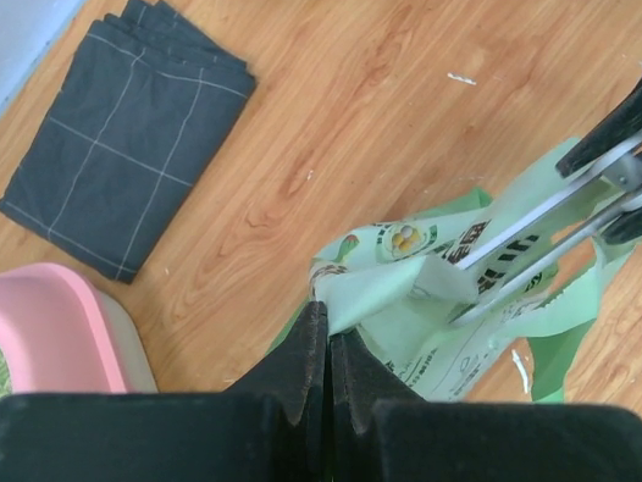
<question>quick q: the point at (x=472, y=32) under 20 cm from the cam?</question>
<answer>no</answer>
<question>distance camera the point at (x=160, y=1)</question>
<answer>50.9 cm</answer>
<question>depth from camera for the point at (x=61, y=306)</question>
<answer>36.4 cm</answer>
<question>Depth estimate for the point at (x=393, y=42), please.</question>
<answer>43.9 cm</answer>
